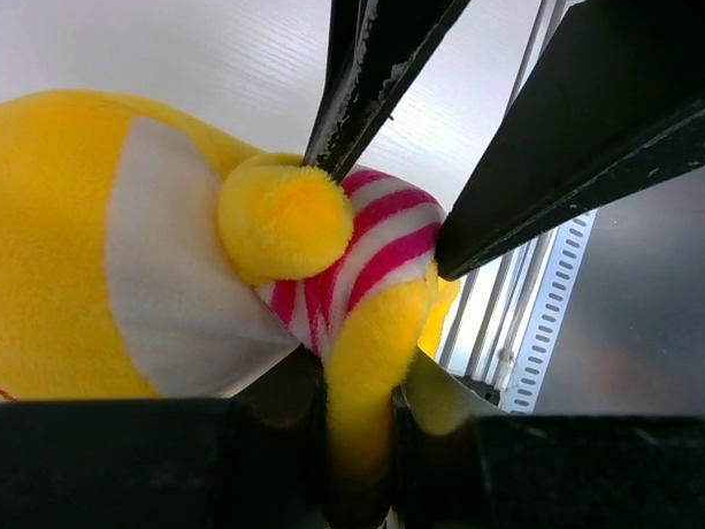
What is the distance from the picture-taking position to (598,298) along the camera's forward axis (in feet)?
1.47

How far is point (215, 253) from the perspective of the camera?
9.3 cm

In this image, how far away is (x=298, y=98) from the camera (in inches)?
13.39

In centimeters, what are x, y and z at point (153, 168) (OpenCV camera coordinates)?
(-3.8, -1.9, 8.7)

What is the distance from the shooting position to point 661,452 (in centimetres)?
3.1

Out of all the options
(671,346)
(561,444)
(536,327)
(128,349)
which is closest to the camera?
(561,444)

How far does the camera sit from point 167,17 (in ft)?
1.01

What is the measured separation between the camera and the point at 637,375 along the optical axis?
0.47 m

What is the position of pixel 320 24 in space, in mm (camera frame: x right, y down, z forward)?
(-25, -182, 340)

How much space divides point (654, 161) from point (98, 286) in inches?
4.05

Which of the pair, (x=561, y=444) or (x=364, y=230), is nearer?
(x=561, y=444)

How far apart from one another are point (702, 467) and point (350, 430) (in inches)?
2.29

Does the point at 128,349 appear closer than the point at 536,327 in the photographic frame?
Yes

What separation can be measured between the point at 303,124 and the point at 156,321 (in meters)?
0.28

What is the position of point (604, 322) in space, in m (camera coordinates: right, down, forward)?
(0.258, 0.059, 0.453)

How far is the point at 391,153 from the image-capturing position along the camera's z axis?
368 mm

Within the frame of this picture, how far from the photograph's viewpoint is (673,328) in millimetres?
483

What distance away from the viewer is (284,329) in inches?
4.09

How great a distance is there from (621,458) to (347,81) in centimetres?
7.1

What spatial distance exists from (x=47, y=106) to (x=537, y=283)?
41.3 cm

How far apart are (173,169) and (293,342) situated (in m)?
0.05

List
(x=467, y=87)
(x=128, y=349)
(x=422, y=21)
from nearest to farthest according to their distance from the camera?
(x=422, y=21) → (x=128, y=349) → (x=467, y=87)

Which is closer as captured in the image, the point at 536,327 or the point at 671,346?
the point at 536,327
